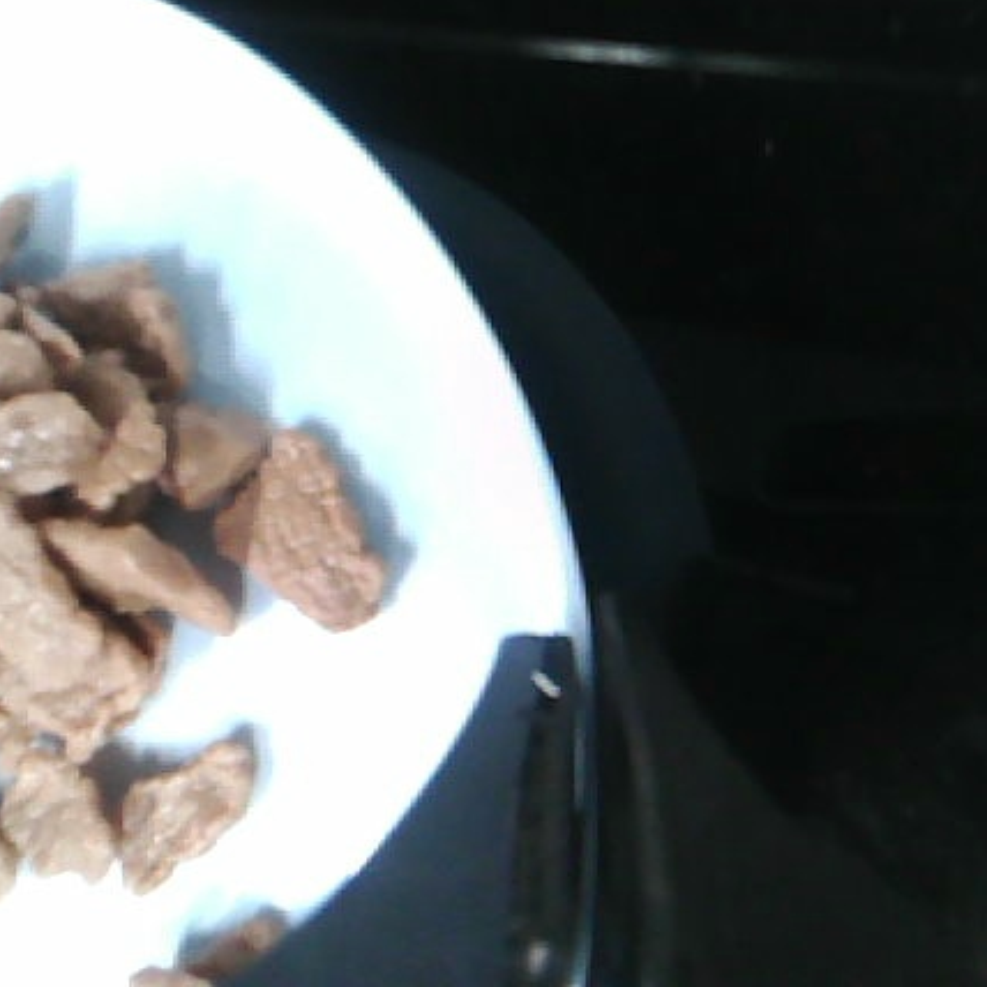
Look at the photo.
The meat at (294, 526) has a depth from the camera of 13.9 centimeters.
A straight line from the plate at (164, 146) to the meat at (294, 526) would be 5.0 centimeters long.
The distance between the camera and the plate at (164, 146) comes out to 14.1 centimeters.
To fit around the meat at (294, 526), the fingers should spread 1.5 centimeters.
